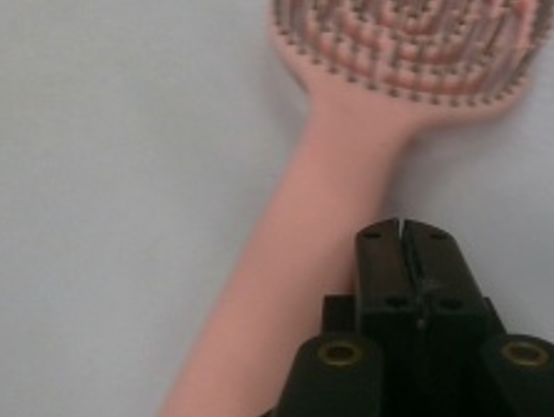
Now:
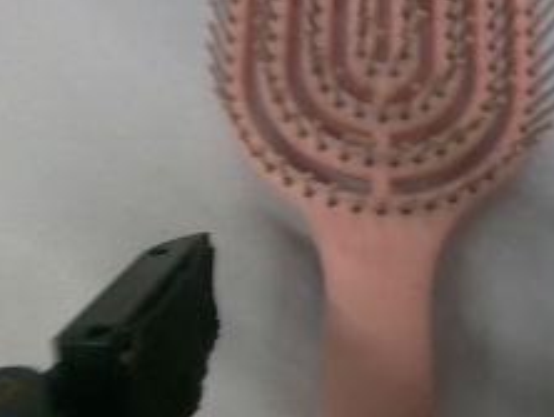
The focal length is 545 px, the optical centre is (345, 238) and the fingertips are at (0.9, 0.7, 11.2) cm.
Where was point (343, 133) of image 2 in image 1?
[358, 37]
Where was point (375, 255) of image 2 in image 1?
[356, 112]
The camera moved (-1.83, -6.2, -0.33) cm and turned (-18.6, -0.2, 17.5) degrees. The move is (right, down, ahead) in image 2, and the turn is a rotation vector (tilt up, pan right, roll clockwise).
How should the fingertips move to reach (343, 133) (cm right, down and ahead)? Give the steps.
Match in image 1: (358, 37)
Lens distortion: small
Corrected for the turn = (358, 37) rotated by (18.6, 0.2, -17.5) degrees = (259, -191)
Parallax in y = -191 - 133 = -324 px
Pixels from centre = -191 - 238 = -429 px
Depth = (focal length * move down - pixels from centre * move ahead) / parallax = (545 * (-6.2) - (-429) * (-0.33)) / (-324) = (-3379 - 141.57) / (-324) = -3520.57 / (-324) = 10.9 cm
Right of the camera = (x - centre x) * depth / focal length = (343 - 345) * 10.9 / 545 = 0.0 cm
Down from the camera = (y - centre y) * depth / focal length = (133 - 238) * 10.9 / 545 = -2.1 cm
From the fingertips = (right, down, depth) - fingertips = (0.0, -2.1, 10.9) - (0.9, 0.7, 11.2) = (-0.9, -2.8, -0.3) cm
Between the fingers? no
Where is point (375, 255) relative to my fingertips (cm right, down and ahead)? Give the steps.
Match in image 1: (356, 112)
Lens distortion: small
Corrected for the turn = (356, 112) rotated by (18.6, 0.2, -17.5) degrees = (286, -92)
Parallax in y = -92 - 255 = -347 px
Pixels from centre = -92 - 238 = -330 px
Depth = (focal length * move down - pixels from centre * move ahead) / parallax = (545 * (-6.2) - (-330) * (-0.33)) / (-347) = (-3379 - 108.9) / (-347) = -3487.9 / (-347) = 10.1 cm
Right of the camera = (x - centre x) * depth / focal length = (375 - 345) * 10.1 / 545 = 0.6 cm
Down from the camera = (y - centre y) * depth / focal length = (255 - 238) * 10.1 / 545 = 0.3 cm
From the fingertips = (right, down, depth) - fingertips = (0.6, 0.3, 10.1) - (0.9, 0.7, 11.2) = (-0.3, -0.4, -1.1) cm
Between the fingers? yes
